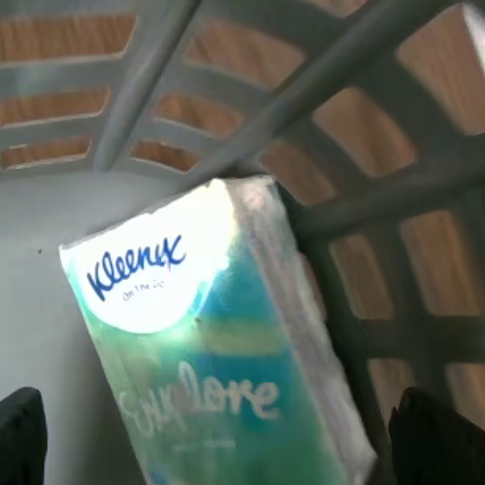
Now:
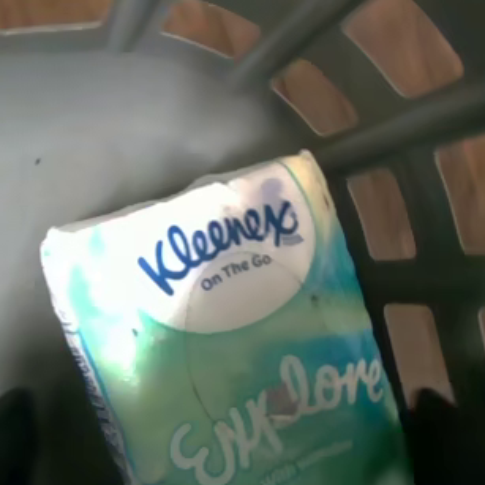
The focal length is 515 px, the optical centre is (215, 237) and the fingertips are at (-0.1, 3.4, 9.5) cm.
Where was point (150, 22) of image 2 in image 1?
[122, 151]
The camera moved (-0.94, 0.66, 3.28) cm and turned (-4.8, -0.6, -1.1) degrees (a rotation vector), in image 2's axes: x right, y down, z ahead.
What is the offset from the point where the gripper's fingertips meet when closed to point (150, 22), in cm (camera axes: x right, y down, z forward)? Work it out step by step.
In image 1: (122, 151)
Lens distortion: small
With the camera's turn undone = (122, 151) rotated by (4.8, 0.6, 1.1) degrees = (128, 104)
Parallax in y = 104 - 22 = 82 px
Pixels from centre = 104 - 237 = -133 px
Depth = (focal length · move down - pixels from centre · move ahead) / parallax = (515 · 0.66 - (-133) · 3.28) / 82 = (339.9 - (-436.24)) / 82 = 776.14 / 82 = 9.5 cm
Right of the camera = (x - centre x) · depth / focal length = (150 - 215) · 9.5 / 515 = -1.2 cm
Down from the camera = (y - centre y) · depth / focal length = (22 - 237) · 9.5 / 515 = -4.0 cm
Offset = (right, down, depth) - fingertips = (-1.2, -4.0, 9.5) - (-0.1, 3.4, 9.5) = (-1.1, -7.4, 0.0) cm
Between the fingers? no
